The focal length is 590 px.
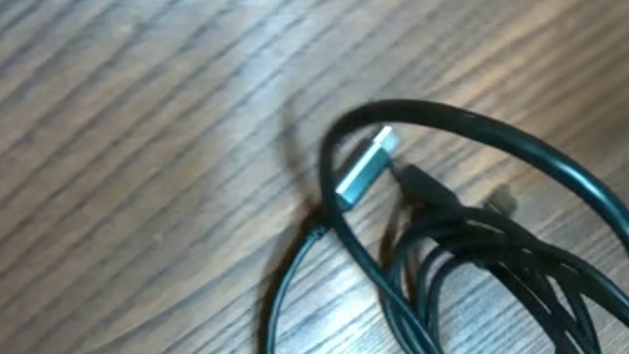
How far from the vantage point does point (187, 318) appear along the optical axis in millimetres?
191

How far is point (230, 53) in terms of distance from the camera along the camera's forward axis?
18.0cm

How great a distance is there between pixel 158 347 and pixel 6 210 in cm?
5.9

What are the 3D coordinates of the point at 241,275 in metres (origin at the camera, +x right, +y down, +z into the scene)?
(-0.023, 0.032, 0.192)

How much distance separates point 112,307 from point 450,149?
0.120 meters

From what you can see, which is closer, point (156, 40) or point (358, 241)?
point (156, 40)

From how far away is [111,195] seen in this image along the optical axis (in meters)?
0.179

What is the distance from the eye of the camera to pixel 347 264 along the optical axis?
201 millimetres

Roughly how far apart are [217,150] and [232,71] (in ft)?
0.078

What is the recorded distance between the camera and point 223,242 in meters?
0.189

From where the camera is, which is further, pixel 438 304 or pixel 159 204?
pixel 438 304

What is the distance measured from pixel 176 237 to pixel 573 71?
5.90 inches

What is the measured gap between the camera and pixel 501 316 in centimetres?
22.0

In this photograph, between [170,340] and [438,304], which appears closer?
[170,340]

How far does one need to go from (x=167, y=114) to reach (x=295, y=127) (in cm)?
3.8

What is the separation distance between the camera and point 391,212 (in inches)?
7.91

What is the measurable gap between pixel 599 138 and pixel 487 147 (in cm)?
5.0

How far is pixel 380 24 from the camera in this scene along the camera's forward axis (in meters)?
0.189

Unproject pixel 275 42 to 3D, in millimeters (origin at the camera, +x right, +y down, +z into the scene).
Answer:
(-11, -40, 183)

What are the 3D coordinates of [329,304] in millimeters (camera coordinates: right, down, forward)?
(6, 44, 201)

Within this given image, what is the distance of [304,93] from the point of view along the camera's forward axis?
0.614 ft
